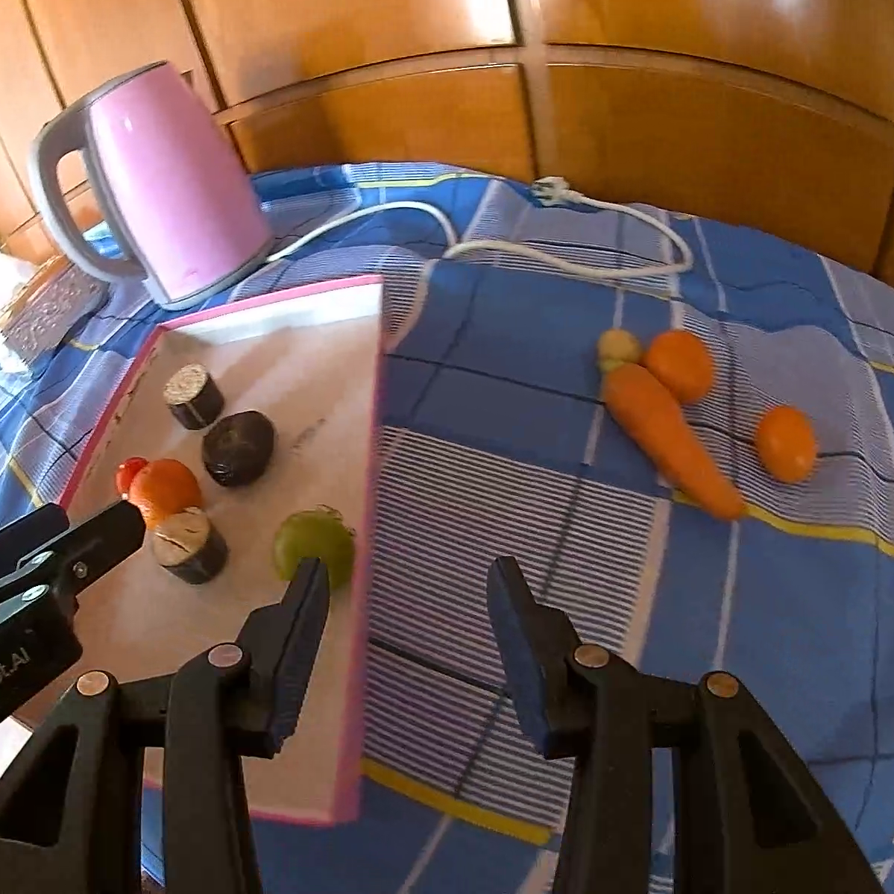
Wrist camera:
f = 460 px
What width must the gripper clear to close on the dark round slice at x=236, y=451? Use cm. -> 4 cm.
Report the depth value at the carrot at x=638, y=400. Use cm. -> 20 cm.
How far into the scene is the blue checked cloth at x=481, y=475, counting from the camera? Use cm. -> 21 cm.
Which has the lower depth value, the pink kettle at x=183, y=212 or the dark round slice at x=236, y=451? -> The dark round slice.
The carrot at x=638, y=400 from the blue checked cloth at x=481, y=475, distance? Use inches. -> 3 in.
